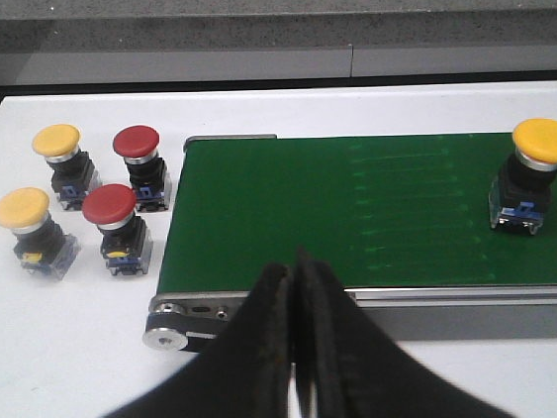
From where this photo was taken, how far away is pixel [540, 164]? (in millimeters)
304
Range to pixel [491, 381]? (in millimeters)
340
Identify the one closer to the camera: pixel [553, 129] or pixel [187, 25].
pixel [553, 129]
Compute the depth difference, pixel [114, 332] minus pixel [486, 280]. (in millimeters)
65
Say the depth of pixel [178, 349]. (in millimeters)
316
